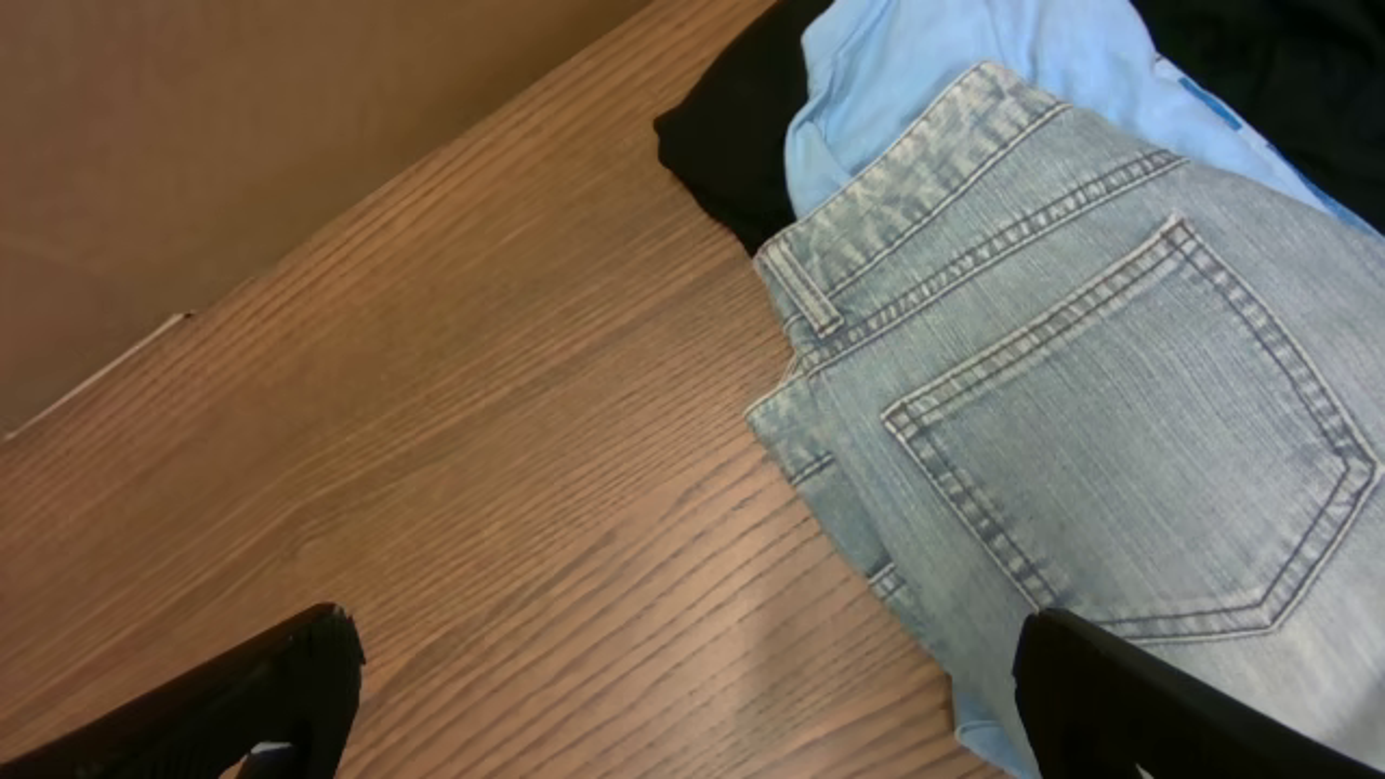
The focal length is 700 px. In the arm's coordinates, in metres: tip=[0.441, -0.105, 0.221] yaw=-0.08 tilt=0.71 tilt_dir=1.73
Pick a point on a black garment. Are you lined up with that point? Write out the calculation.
Black garment: at (723, 130)
Going straight down, the gripper lands at: (792, 595)
Gap right in the picture ≈ -0.024 m
Gap up in the picture ≈ 0.217 m
Picture right, in the arm's axes = (cos(yaw), sin(yaw)) = (cos(-0.08), sin(-0.08)) = (0.997, -0.080)
Picture up, in the arm's axes = (-sin(yaw), cos(yaw)) = (0.080, 0.997)
Move = gap right · picture right + gap up · picture up = -0.024 · (0.997, -0.080) + 0.217 · (0.080, 0.997) = (-0.007, 0.218) m
New position = tip + move = (0.441, -0.105) + (-0.007, 0.218) = (0.434, 0.113) m
Length of the move = √((-0.007)² + 0.218²) = 0.218 m
Lined up (within 0.02 m)? 0.218 ≥ 0.02, so no
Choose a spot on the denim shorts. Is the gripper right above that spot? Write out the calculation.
Denim shorts: at (1070, 420)
Going straight down, the gripper lands at: (792, 595)
Gap right in the picture ≈ 0.106 m
Gap up in the picture ≈ 0.064 m
Picture right, in the arm's axes = (cos(yaw), sin(yaw)) = (cos(-0.08), sin(-0.08)) = (0.997, -0.080)
Picture up, in the arm's axes = (-sin(yaw), cos(yaw)) = (0.080, 0.997)
Move = gap right · picture right + gap up · picture up = 0.106 · (0.997, -0.080) + 0.064 · (0.080, 0.997) = (0.111, 0.055) m
New position = tip + move = (0.441, -0.105) + (0.111, 0.055) = (0.552, -0.050) m
Length of the move = √(0.111² + 0.055²) = 0.124 m
Lined up (within 0.02 m)? 0.124 ≥ 0.02, so no
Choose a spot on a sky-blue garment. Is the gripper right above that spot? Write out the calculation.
Sky-blue garment: at (888, 46)
Going straight down, the gripper lands at: (792, 595)
Gap right in the picture ≈ 0.053 m
Gap up in the picture ≈ 0.238 m
Picture right, in the arm's axes = (cos(yaw), sin(yaw)) = (cos(-0.08), sin(-0.08)) = (0.997, -0.080)
Picture up, in the arm's axes = (-sin(yaw), cos(yaw)) = (0.080, 0.997)
Move = gap right · picture right + gap up · picture up = 0.053 · (0.997, -0.080) + 0.238 · (0.080, 0.997) = (0.072, 0.233) m
New position = tip + move = (0.441, -0.105) + (0.072, 0.233) = (0.513, 0.128) m
Length of the move = √(0.072² + 0.233²) = 0.244 m
Lined up (within 0.02 m)? 0.244 ≥ 0.02, so no
